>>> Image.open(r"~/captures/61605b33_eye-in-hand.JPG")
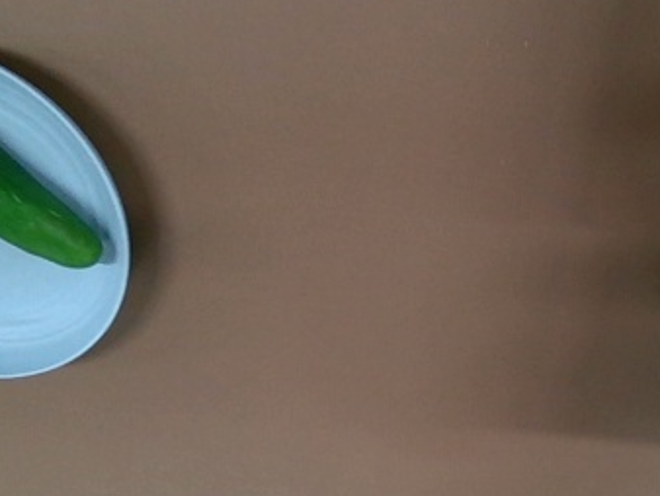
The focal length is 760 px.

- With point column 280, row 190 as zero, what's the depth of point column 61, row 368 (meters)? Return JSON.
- {"result_m": 0.084}
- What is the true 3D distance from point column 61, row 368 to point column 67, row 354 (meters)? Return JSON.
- {"result_m": 0.043}
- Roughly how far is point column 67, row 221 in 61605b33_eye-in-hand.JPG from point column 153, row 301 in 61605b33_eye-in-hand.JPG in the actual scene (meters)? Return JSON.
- {"result_m": 0.080}
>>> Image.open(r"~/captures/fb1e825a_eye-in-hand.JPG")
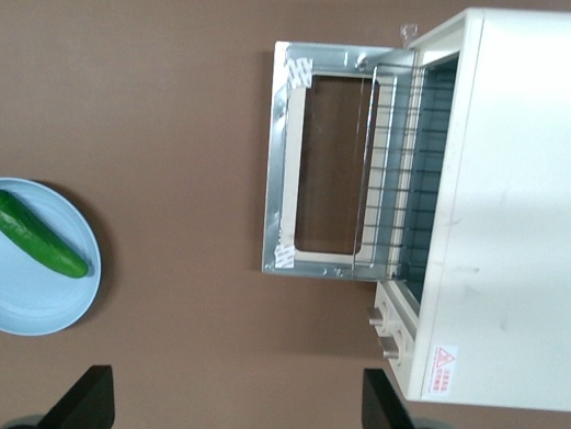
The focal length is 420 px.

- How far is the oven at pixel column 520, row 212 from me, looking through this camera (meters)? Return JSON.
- {"result_m": 0.369}
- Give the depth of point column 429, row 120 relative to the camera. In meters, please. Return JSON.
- {"result_m": 0.505}
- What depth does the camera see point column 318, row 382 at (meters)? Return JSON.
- {"result_m": 0.641}
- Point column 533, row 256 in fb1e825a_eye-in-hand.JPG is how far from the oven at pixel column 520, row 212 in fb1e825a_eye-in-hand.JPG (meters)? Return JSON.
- {"result_m": 0.043}
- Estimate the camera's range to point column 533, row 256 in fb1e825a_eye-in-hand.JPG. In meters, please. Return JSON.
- {"result_m": 0.378}
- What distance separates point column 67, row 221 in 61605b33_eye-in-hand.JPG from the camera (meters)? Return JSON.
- {"result_m": 0.499}
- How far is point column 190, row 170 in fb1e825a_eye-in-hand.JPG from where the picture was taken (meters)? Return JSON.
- {"result_m": 0.566}
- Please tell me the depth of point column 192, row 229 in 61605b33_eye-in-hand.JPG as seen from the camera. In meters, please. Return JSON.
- {"result_m": 0.516}
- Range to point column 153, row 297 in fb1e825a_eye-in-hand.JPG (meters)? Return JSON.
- {"result_m": 0.605}
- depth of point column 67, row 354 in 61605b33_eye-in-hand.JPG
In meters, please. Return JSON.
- {"result_m": 0.541}
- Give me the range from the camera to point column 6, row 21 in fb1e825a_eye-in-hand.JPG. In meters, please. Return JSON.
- {"result_m": 0.517}
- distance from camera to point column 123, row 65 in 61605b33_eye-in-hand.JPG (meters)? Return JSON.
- {"result_m": 0.479}
